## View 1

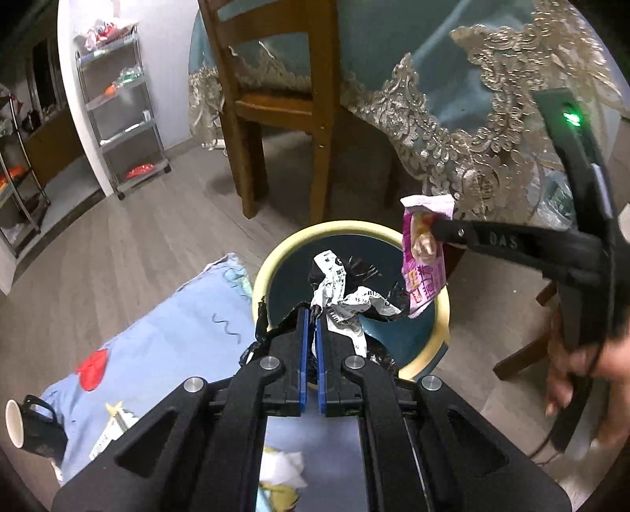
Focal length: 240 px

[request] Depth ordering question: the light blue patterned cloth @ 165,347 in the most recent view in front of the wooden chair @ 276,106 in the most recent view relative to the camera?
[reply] yes
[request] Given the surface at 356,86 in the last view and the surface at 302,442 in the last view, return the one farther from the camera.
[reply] The surface at 356,86 in the last view is further away.
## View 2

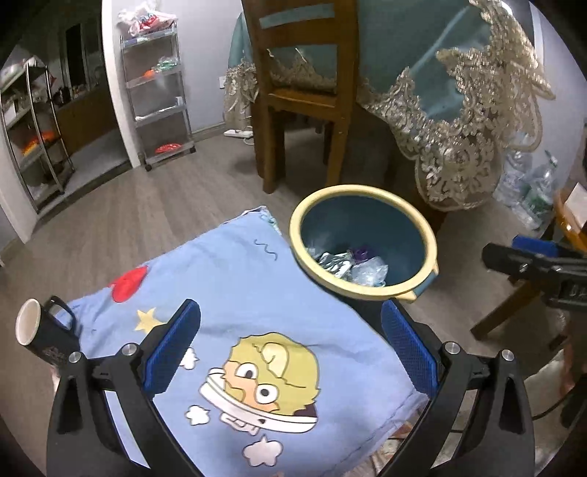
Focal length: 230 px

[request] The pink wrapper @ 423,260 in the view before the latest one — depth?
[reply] Its depth is about 20.0 cm.
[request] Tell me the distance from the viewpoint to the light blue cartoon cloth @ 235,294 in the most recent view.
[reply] Around 31.4 cm.
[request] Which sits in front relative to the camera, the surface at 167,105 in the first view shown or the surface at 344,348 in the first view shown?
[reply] Closer: the surface at 344,348 in the first view shown
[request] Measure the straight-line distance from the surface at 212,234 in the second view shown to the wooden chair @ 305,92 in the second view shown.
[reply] Roughly 48.1 cm.
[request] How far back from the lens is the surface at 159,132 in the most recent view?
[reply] 113.3 cm, roughly.
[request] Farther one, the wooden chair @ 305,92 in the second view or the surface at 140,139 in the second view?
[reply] My answer is the surface at 140,139 in the second view.
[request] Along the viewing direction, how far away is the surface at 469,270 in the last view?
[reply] The depth is 60.2 cm.
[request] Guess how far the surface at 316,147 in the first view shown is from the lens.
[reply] 43.3 cm from the camera.
